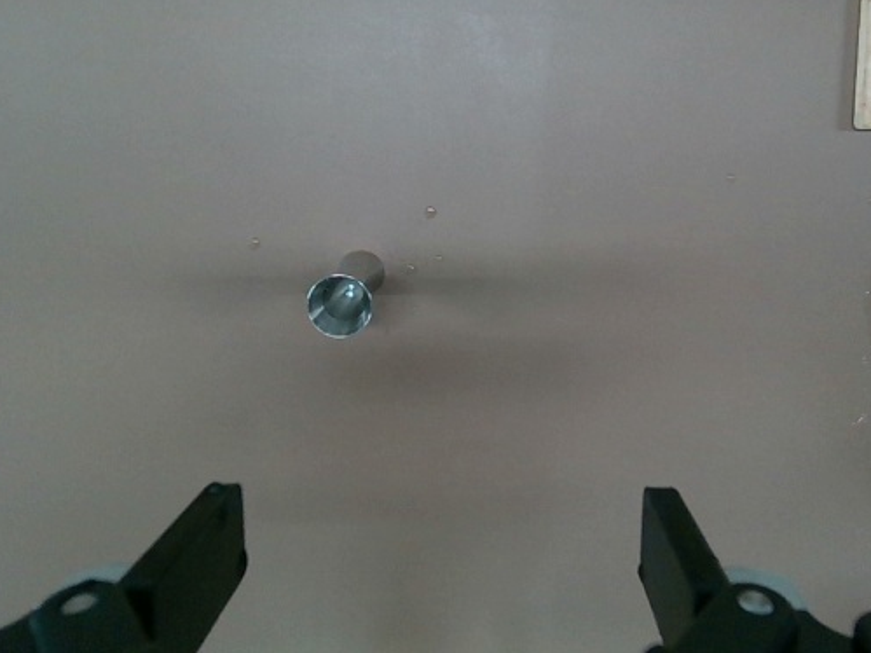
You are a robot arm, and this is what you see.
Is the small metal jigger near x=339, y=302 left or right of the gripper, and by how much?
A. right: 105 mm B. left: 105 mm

B. left: 105 mm

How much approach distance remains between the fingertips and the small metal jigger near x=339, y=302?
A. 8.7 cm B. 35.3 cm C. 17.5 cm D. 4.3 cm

B. 35.3 cm

